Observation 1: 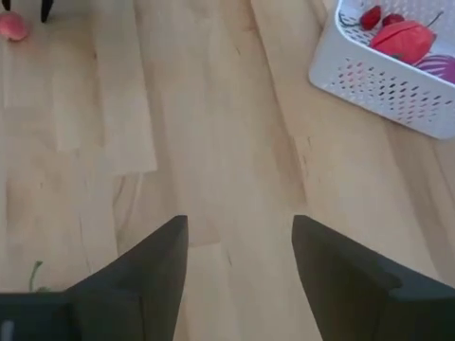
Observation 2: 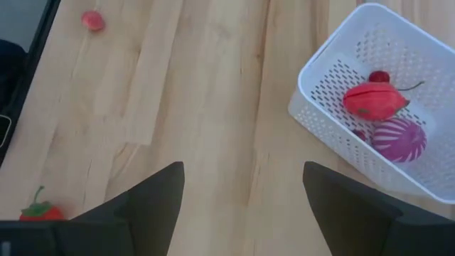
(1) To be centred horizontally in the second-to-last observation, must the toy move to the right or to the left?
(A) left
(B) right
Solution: A
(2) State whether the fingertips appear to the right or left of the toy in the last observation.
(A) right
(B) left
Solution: B
